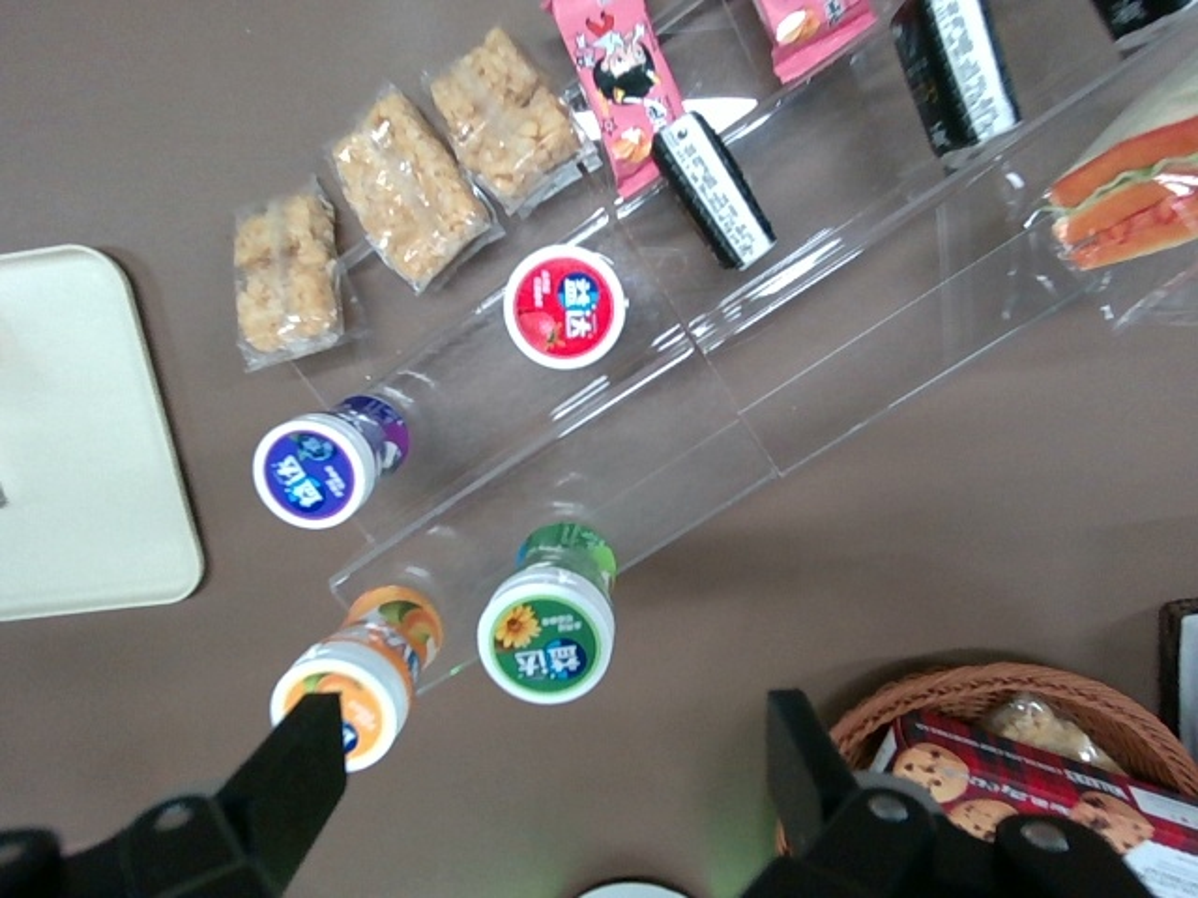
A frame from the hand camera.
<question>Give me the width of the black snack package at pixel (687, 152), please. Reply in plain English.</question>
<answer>I'd say 3.0 centimeters.</answer>
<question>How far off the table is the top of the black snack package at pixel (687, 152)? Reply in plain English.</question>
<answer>Its top is 14.4 centimeters up.</answer>
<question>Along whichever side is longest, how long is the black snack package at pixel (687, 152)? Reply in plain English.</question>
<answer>I'd guess 7.2 centimeters.</answer>
